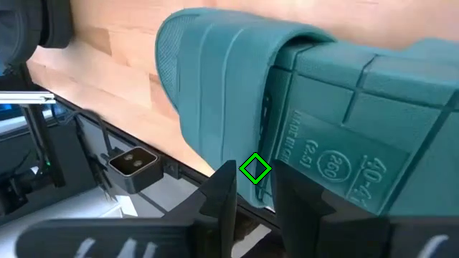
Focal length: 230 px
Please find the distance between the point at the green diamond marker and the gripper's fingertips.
Approx. 1.1 cm
